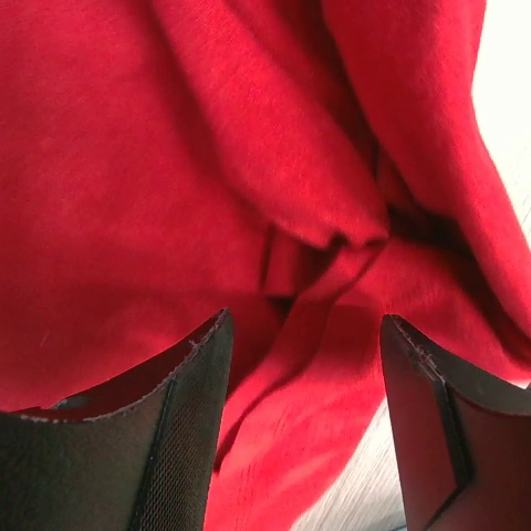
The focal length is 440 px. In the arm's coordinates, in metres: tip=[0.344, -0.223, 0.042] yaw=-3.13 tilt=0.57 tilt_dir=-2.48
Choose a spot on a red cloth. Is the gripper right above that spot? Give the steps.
Red cloth: at (179, 159)
Going straight down, the gripper lands at: (303, 312)
Gap right in the picture ≈ -0.030 m
Gap up in the picture ≈ 0.054 m
Picture right, in the arm's axes = (cos(yaw), sin(yaw)) = (cos(-3.13), sin(-3.13)) = (-1.000, -0.012)
Picture up, in the arm's axes = (-sin(yaw), cos(yaw)) = (0.012, -1.000)
Move = gap right × picture right + gap up × picture up = -0.030 × (-1.000, -0.012) + 0.054 × (0.012, -1.000) = (0.031, -0.054) m
New position = tip + move = (0.344, -0.223) + (0.031, -0.054) = (0.375, -0.277) m
Length of the move = √(0.031² + (-0.054)²) = 0.062 m
Lined up (within 0.02 m)? 0.062 ≥ 0.02, so no
